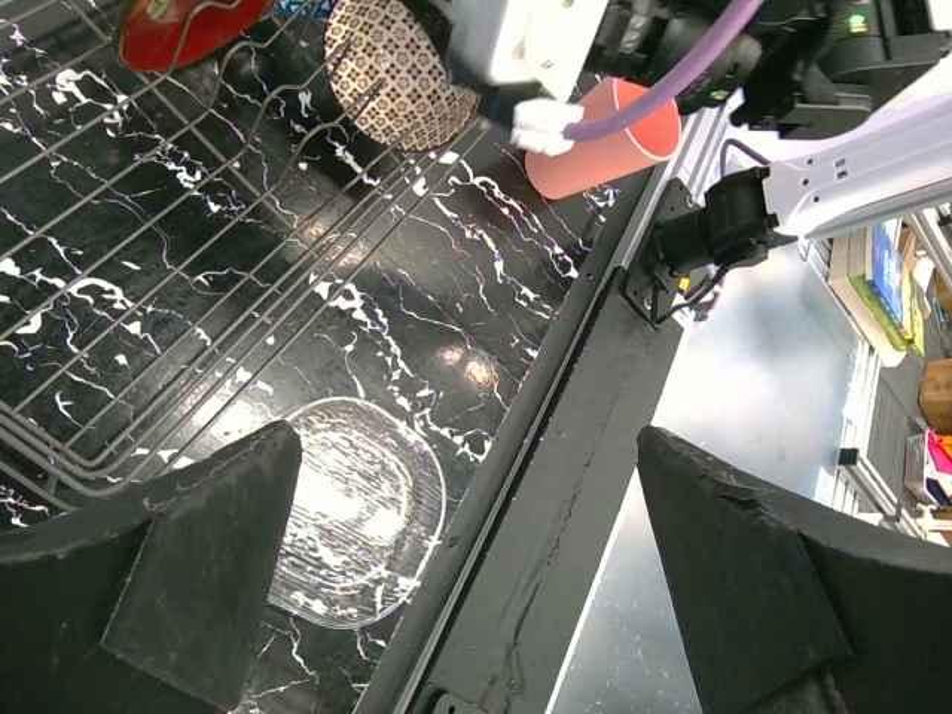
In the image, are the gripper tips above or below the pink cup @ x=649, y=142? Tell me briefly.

The gripper tips appear below the pink cup @ x=649, y=142 in the image.

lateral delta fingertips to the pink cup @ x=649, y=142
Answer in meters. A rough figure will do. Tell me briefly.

Probably 0.15 meters right.

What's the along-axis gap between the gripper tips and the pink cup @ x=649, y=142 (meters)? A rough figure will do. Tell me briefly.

Looks like 0.40 meters.

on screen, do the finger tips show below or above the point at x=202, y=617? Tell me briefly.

In the shot, the finger tips are above the point at x=202, y=617.

